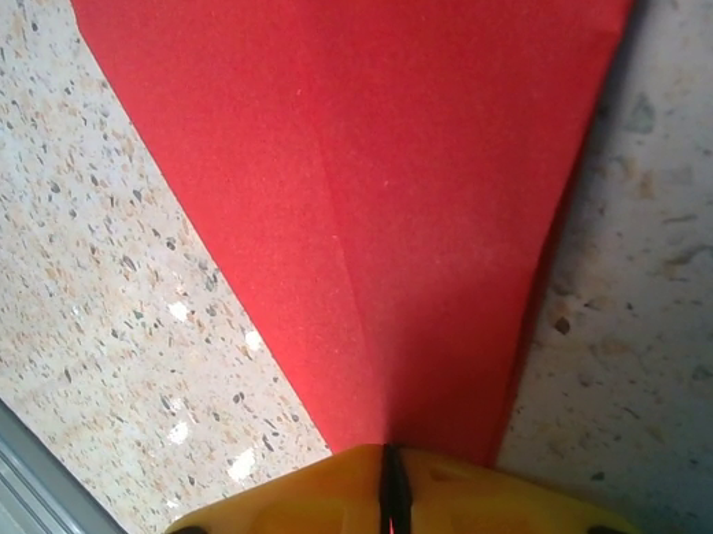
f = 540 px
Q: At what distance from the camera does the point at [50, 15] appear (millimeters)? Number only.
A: 110
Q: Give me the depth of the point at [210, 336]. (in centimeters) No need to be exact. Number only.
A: 12
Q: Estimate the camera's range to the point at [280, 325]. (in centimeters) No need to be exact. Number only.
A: 10
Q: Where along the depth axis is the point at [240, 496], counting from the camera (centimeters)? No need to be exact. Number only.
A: 7
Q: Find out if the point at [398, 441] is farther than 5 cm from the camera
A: Yes
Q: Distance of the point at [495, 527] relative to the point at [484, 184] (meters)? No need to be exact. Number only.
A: 0.04
